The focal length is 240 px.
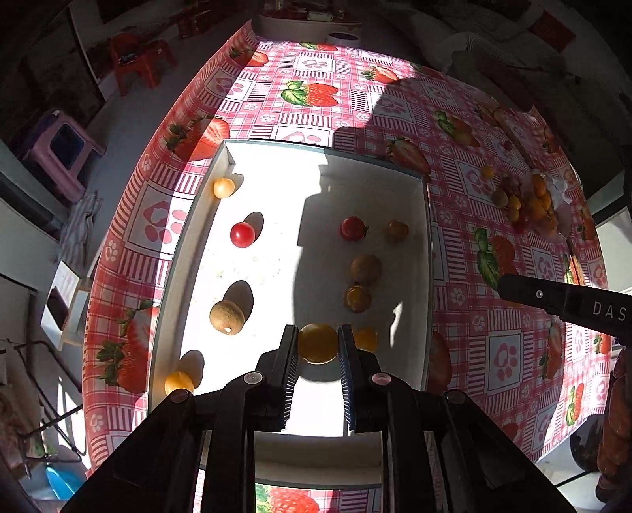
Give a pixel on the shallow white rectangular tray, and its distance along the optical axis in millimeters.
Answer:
[186,253], 184 millimeters

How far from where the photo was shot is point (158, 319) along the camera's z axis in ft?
0.49

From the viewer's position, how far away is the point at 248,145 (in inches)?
8.32

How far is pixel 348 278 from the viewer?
212 millimetres

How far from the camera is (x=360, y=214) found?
23.3 cm

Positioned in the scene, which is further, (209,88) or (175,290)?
(209,88)

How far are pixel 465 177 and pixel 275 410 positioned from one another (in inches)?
13.83

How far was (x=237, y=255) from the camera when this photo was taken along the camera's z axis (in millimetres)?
207

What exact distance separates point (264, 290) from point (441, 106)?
44.6 centimetres

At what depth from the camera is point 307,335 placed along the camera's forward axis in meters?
0.11

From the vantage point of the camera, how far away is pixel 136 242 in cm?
18.0

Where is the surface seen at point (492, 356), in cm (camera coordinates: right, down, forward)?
(19.3, 9.7, 20.7)

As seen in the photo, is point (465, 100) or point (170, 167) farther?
point (465, 100)

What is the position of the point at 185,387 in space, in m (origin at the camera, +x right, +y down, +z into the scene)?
(-0.102, 0.092, 0.152)

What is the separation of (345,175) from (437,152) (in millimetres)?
164

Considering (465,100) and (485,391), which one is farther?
(465,100)

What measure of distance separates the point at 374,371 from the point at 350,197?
191 millimetres

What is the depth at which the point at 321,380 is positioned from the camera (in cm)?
18.3
